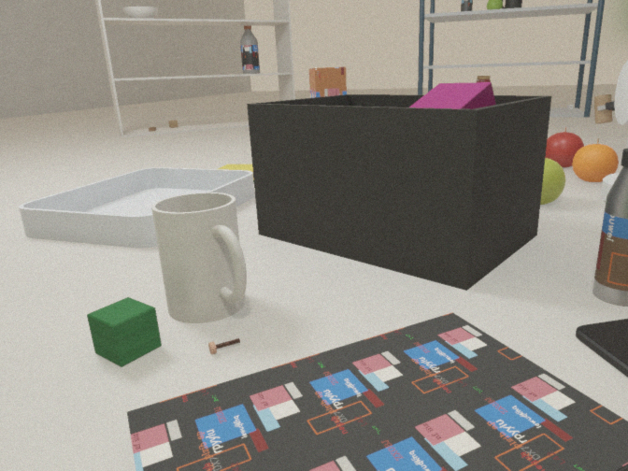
Question: Can you see whether the cylinder seen at (603, 114) or the cube seen at (124, 331) is farther from the camera?
Answer: The cylinder is the more distant one.

Question: How do the spot at pixel (524, 211) and the mug seen at (200, 256) compare, which is closer to the camera?
Answer: The mug seen at (200, 256) is the nearer one.

Question: In this picture, how far from the camera is the spot at pixel (449, 283)?
Answer: Depth: 18.8 inches.

